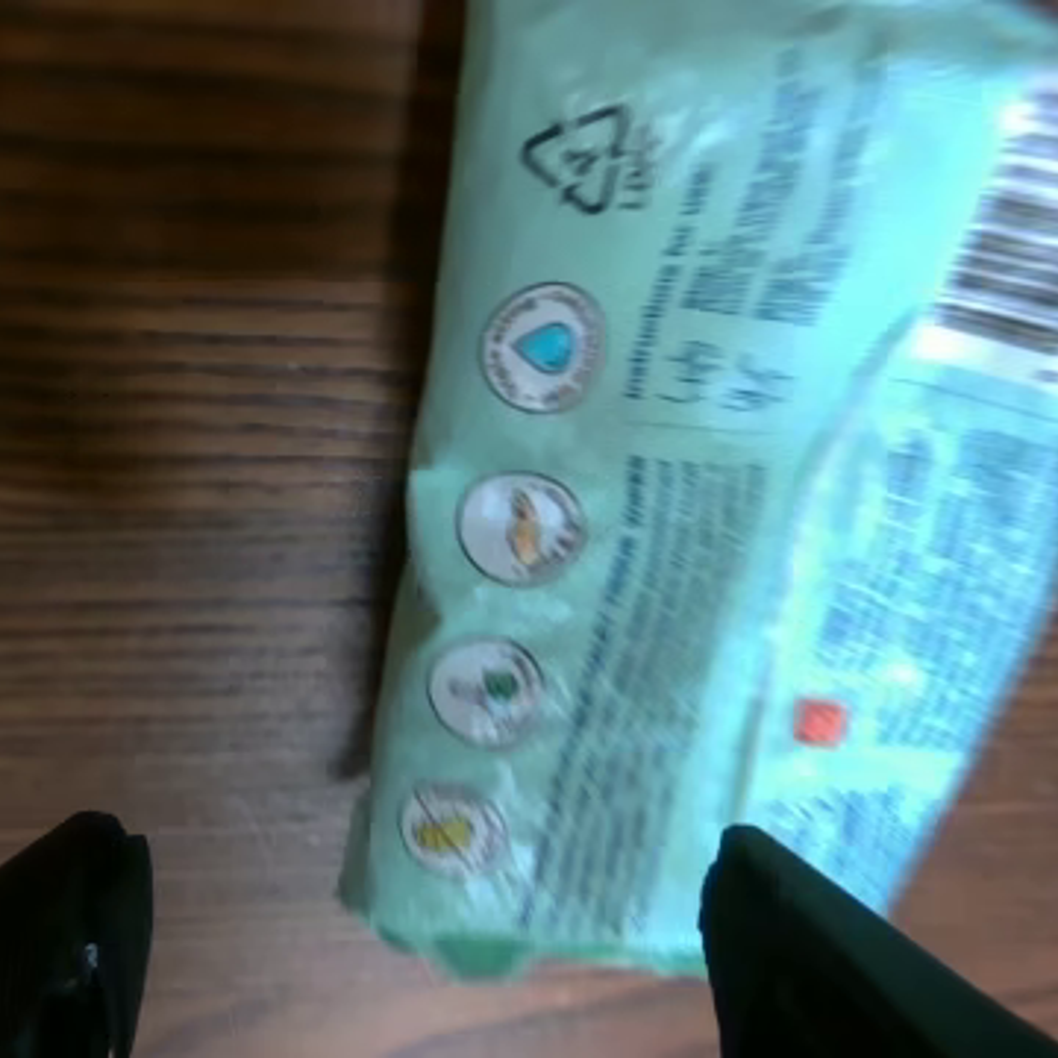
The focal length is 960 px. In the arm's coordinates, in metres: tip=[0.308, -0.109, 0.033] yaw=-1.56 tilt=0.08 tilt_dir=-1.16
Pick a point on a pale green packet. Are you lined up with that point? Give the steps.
Pale green packet: pixel (833, 216)
Spot straight below the gripper: (402, 769)
Gap right in the image ≈ 0.041 m
Gap up in the image ≈ 0.061 m
Image right, in the arm's axes = (cos(yaw), sin(yaw)) = (cos(-1.56), sin(-1.56)) = (0.011, -1.000)
Image up, in the arm's axes = (-sin(yaw), cos(yaw)) = (1.000, 0.011)
Move = gap right · image right + gap up · image up = 0.041 · (0.011, -1.000) + 0.061 · (1.000, 0.011) = (0.061, -0.040) m
Target = tip + move = (0.308, -0.109) + (0.061, -0.040) = (0.369, -0.149) m
Distance to move = √(0.061² + (-0.040)²) = 0.073 m
Lined up (within 0.02 m)? 0.073 ≥ 0.02, so no
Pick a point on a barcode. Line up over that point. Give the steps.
Barcode: pixel (1021, 312)
Spot straight below the gripper: (402, 769)
Gap right in the image ≈ 0.063 m
Gap up in the image ≈ 0.051 m
Image right, in the arm's axes = (cos(yaw), sin(yaw)) = (cos(-1.56), sin(-1.56)) = (0.011, -1.000)
Image up, in the arm's axes = (-sin(yaw), cos(yaw)) = (1.000, 0.011)
Move = gap right · image right + gap up · image up = 0.063 · (0.011, -1.000) + 0.051 · (1.000, 0.011) = (0.052, -0.062) m
Target = tip + move = (0.308, -0.109) + (0.052, -0.062) = (0.360, -0.171) m
Distance to move = √(0.052² + (-0.062)²) = 0.081 m
Lined up to begin with (within 0.02 m)? 0.081 ≥ 0.02, so no
